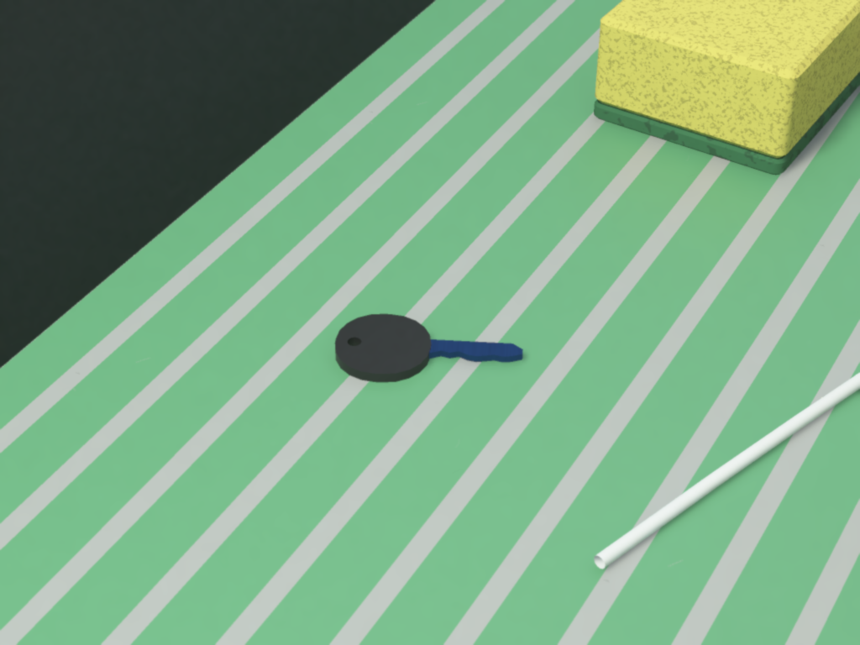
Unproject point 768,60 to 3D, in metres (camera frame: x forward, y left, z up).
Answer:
(0.544, -0.107, 0.083)

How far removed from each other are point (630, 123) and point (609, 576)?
20.9cm

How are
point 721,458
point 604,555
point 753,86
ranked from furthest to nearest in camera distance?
point 753,86 → point 721,458 → point 604,555

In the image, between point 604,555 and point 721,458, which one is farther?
point 721,458

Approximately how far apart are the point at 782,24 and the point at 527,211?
10.7cm

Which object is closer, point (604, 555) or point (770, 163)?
point (604, 555)

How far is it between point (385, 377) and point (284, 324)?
0.04 m

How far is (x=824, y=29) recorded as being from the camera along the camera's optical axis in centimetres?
56.0

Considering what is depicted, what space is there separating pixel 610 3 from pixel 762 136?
12.4cm

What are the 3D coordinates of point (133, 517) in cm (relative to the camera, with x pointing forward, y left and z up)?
(43.5, 7.5, -5.0)

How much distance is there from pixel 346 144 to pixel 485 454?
160 mm

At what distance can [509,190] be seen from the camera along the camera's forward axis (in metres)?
0.55

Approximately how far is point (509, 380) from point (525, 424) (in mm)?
19

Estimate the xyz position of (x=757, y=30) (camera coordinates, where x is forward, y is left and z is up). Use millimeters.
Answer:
(559, -107, 95)

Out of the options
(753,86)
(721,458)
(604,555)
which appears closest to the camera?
(604,555)

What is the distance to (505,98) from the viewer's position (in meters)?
0.60

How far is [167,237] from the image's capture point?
532 millimetres

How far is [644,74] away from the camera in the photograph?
0.57m

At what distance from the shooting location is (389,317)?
19.50 inches

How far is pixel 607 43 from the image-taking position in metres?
0.57

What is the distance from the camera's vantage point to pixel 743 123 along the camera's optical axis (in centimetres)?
55.6

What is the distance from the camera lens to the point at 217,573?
42.0cm
